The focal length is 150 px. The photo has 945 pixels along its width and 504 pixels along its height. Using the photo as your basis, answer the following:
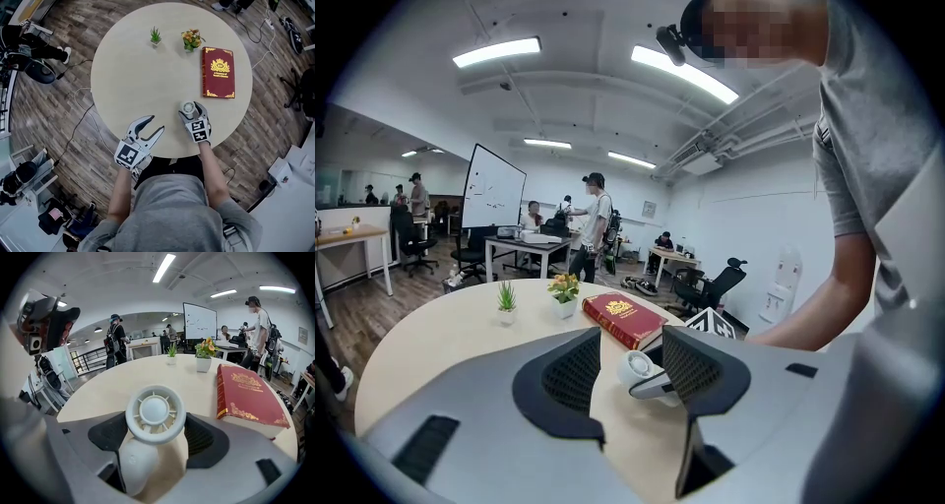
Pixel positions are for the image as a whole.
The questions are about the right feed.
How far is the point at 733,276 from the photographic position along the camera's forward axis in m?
1.742

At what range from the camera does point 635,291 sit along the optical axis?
8.828 feet

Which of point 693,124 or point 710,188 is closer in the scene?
point 693,124

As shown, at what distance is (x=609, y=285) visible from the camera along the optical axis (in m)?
2.756

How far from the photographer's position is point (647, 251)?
17.432 ft

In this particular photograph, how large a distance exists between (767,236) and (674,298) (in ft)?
6.162

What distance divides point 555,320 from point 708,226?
134.29 inches

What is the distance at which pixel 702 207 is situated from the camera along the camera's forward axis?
3.333 m

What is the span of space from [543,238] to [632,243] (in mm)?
3768

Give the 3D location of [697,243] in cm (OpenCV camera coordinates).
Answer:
(162.5, -21.9, 336.6)

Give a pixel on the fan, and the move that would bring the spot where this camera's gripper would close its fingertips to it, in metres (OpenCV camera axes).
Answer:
(637, 370), offset (0.007, 0.165, 0.123)

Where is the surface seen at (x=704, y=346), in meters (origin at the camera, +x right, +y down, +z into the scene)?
(0.044, 0.055, 0.072)

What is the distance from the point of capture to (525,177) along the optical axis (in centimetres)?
206.6

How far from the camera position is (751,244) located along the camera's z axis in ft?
6.509

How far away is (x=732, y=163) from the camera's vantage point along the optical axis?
8.067 feet

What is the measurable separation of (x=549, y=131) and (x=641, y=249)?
15.028 feet

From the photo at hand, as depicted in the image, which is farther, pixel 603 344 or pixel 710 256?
pixel 710 256

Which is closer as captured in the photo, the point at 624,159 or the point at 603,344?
the point at 603,344
